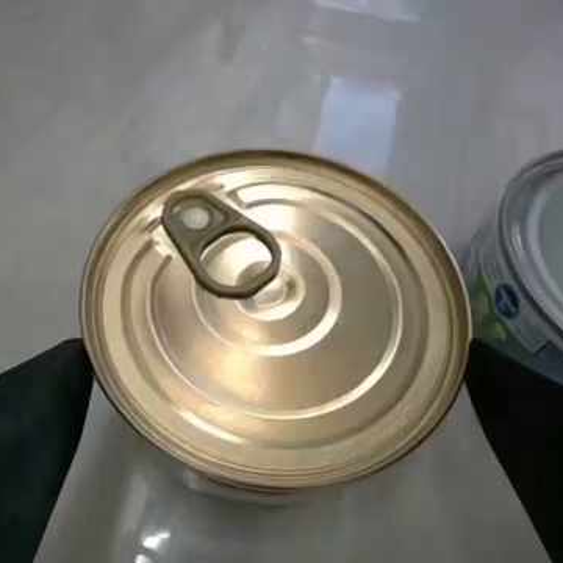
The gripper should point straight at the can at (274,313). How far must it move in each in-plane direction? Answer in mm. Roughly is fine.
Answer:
Roughly 4 millimetres left and 13 millimetres up.
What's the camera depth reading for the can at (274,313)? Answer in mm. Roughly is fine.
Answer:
It's 104 millimetres away.
